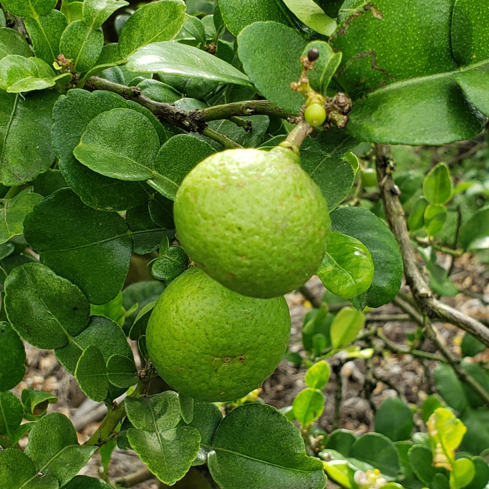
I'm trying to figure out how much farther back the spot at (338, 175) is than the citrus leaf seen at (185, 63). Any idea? Approximately 4.6cm.
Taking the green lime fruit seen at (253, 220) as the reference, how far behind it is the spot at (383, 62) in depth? Around 4.3cm, I think.
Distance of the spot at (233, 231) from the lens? It's about 26.2cm away.
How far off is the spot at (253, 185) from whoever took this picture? The depth is 26.2cm.
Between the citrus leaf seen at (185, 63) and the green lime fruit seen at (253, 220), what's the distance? 6.3cm or so.
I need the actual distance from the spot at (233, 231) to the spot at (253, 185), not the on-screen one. I'd say 1.6cm.
